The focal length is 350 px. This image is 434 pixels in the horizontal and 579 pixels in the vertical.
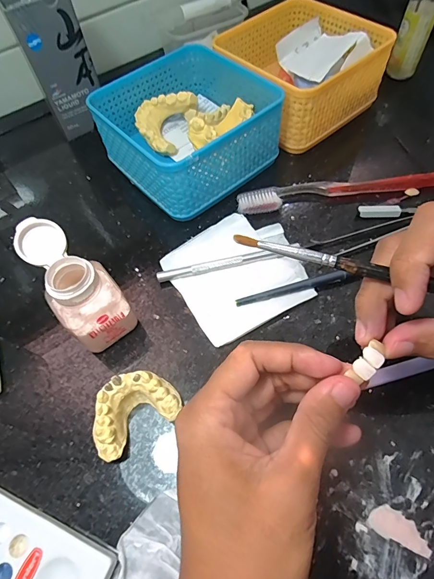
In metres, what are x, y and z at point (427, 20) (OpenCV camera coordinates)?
(0.223, -0.284, 0.370)

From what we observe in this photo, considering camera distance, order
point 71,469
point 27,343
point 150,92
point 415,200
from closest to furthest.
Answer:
point 71,469
point 27,343
point 415,200
point 150,92

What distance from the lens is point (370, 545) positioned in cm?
18.7

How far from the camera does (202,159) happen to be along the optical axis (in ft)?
0.881

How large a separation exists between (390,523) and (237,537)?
0.107 m

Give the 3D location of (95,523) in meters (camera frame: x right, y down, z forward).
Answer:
(-0.069, 0.133, 0.199)

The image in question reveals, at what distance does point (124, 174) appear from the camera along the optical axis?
33.8 centimetres

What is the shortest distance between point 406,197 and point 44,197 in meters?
0.331

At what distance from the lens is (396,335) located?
166 mm

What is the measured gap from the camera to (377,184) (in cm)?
30.2

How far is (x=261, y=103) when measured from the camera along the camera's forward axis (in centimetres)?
31.7

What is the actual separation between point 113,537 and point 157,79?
369 millimetres

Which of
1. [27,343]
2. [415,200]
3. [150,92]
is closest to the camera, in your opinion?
[27,343]

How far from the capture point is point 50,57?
0.315 meters

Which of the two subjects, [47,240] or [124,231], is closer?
[47,240]

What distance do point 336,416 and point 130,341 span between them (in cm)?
15.3

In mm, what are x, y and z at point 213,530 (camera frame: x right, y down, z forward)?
(-1, 96, 139)

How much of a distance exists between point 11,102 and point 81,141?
11.8 cm

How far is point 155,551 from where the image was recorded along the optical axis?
19.2 centimetres

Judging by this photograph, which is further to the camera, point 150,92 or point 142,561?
point 150,92

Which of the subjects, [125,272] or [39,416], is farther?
[125,272]

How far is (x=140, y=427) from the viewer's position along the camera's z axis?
0.739ft

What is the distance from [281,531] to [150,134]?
0.323 m
